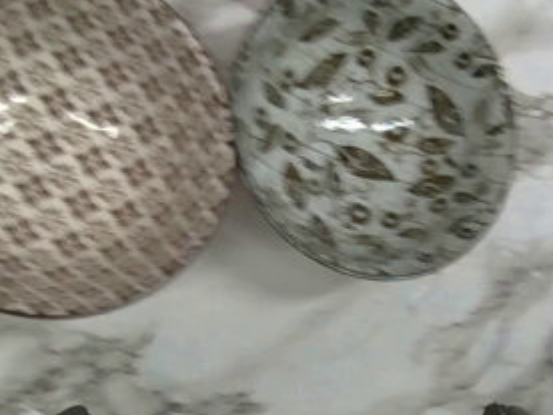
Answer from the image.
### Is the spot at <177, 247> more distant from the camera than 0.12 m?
yes

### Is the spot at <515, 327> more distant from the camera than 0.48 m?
no

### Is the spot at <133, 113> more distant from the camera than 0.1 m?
yes

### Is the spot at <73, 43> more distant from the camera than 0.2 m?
yes

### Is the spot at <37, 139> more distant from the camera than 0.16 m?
yes

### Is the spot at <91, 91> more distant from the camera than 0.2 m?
yes

